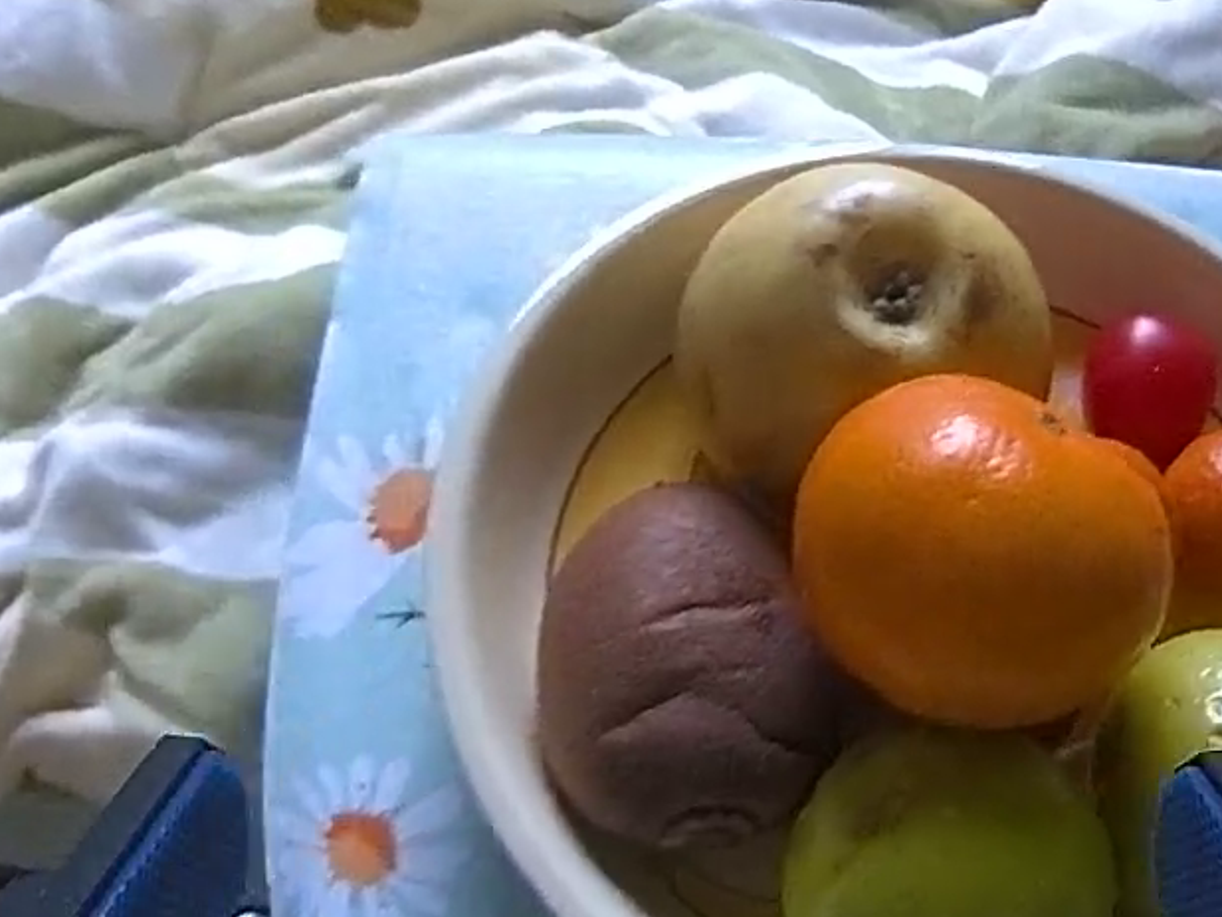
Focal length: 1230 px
Imagine looking back at the camera from the far side of the scene. Would the red cherry tomato @ x=1149, y=375 be on your right or left compared to the brown kiwi?
Answer:
left
Which way should the camera pan to bring the yellow apple to the middle of the frame: left or right?
Answer:
right
In a left-right mirrored copy of the photo, which side of the brown kiwi is the red cherry tomato @ x=1149, y=375 on, left or right?
Answer:
left
A curtain is lowered over the photo from its top edge. Which of the yellow apple or the orange @ x=981, y=549 gets covered first?
Answer:
the yellow apple
If the picture were mirrored top-to-bottom, would the brown kiwi then sit nearer the bottom edge than the red cherry tomato @ x=1149, y=375?
Answer:
no
